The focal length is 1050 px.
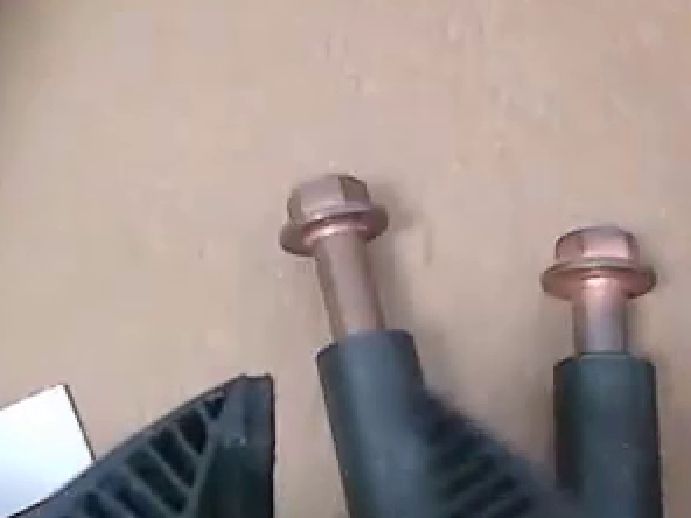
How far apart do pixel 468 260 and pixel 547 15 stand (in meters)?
0.060

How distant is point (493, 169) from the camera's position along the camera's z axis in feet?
0.690

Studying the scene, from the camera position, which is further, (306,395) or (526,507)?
(306,395)

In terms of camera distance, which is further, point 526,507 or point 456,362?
point 456,362

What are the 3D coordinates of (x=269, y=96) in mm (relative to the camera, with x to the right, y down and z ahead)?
(-15, -33, 214)

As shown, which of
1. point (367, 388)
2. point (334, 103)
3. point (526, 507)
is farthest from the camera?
point (334, 103)

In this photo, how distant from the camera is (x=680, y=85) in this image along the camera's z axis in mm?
219

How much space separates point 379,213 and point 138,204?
48 millimetres

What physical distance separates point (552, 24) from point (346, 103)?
49mm

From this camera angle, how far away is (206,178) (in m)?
0.206

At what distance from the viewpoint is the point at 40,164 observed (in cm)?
20.5

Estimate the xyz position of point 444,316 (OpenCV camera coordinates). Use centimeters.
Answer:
(1.9, 1.1, 19.8)

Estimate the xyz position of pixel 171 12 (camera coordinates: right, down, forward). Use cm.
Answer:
(-3.6, -5.2, 22.0)

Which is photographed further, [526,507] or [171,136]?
[171,136]

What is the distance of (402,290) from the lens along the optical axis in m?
0.199

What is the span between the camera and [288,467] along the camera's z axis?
186 millimetres

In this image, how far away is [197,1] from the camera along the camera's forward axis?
0.221 meters

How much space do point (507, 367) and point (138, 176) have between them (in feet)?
0.262

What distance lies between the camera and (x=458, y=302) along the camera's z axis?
19.9cm

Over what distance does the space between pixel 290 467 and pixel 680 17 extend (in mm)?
127

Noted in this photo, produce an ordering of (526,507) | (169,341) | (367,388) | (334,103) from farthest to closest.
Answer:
(334,103) > (169,341) > (367,388) > (526,507)

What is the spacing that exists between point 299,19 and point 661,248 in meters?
0.088

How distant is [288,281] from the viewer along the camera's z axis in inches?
7.82
